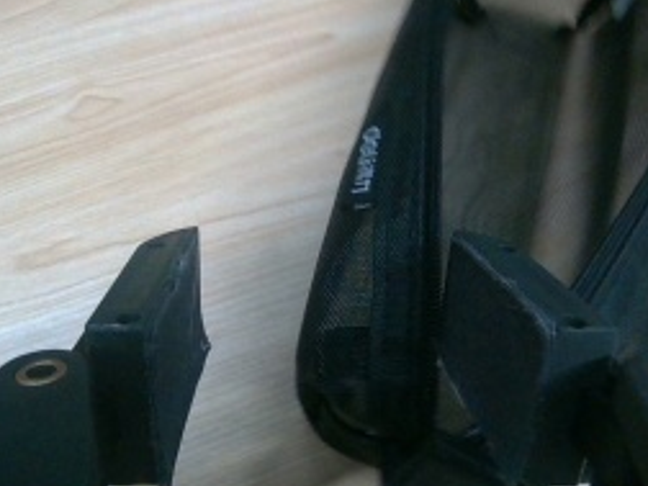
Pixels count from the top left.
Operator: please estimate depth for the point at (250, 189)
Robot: approx. 7.8 inches
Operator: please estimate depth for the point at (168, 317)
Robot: approx. 3.2 inches
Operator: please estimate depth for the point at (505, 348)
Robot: approx. 3.3 inches
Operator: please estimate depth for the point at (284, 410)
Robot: approx. 6.4 inches
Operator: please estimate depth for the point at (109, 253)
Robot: approx. 7.1 inches
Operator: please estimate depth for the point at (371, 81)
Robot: approx. 9.0 inches
